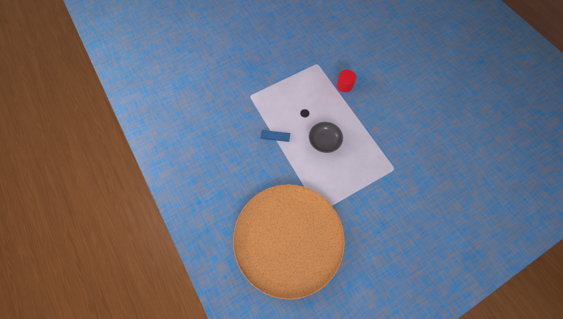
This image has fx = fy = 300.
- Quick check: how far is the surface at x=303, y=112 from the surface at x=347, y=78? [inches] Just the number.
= 5.6
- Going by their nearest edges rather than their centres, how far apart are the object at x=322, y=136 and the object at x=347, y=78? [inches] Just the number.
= 4.3
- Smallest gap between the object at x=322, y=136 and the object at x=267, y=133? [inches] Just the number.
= 1.9
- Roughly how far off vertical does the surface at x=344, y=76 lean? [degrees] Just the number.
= 90
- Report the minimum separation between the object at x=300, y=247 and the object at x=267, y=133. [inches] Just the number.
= 4.6
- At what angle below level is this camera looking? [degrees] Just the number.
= 69
